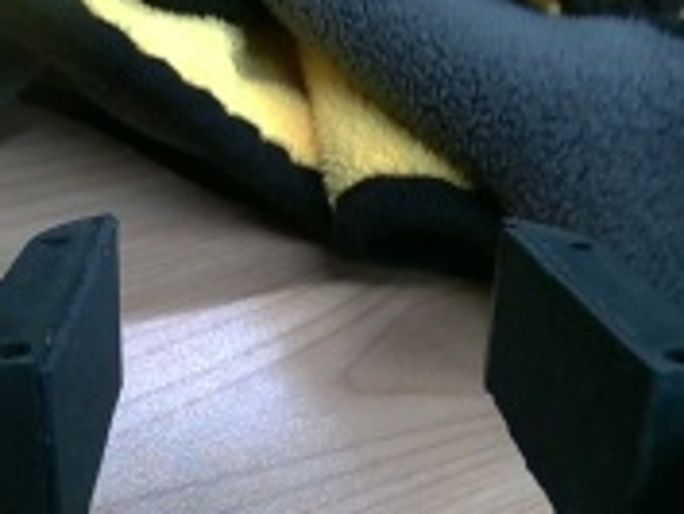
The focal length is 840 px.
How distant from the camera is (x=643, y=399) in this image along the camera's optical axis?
0.075 meters

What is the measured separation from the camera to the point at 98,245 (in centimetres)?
9.2

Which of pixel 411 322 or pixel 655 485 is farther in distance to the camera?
pixel 411 322

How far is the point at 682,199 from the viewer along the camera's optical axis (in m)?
0.135

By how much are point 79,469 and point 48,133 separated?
100mm

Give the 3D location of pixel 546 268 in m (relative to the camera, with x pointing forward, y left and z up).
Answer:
(0.091, -0.021, -0.001)

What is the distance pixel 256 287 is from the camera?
0.513 feet

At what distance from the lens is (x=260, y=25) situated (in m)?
0.164

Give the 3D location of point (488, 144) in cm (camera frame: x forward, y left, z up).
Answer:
(14.0, -2.3, 1.8)

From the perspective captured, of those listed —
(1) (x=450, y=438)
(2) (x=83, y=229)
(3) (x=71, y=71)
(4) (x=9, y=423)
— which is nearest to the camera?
(4) (x=9, y=423)

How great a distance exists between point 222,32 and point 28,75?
0.037 metres

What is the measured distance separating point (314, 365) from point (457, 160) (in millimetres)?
43

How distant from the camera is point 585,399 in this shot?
8.4 cm

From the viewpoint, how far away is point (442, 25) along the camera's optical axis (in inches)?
5.62

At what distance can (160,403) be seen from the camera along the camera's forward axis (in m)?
0.136

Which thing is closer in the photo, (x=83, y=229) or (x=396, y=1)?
(x=83, y=229)

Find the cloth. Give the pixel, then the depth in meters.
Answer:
[415, 21], 0.143 meters
